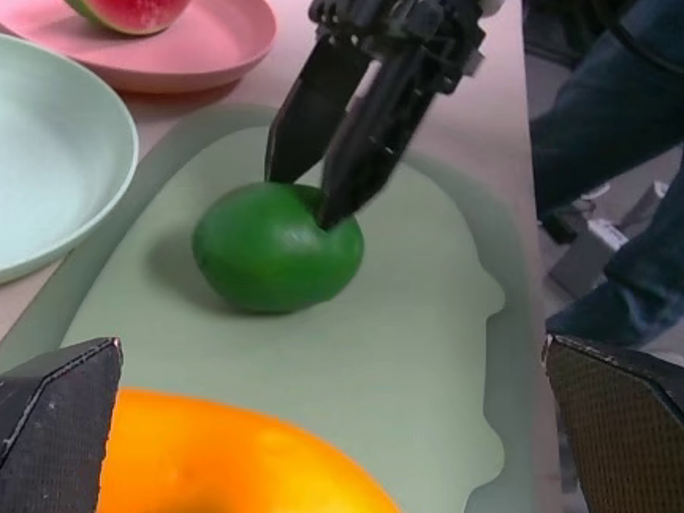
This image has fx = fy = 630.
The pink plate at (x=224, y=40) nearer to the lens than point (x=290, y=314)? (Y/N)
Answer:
N.
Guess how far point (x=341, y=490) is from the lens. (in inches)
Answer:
It's 5.8 inches away.
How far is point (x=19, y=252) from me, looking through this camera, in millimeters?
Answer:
About 223 millimeters.
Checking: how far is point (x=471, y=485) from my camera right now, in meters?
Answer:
Around 0.203 meters.
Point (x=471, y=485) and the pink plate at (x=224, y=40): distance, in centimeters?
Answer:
roughly 29.8 centimeters
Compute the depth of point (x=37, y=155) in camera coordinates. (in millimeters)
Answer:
Around 268 millimeters.
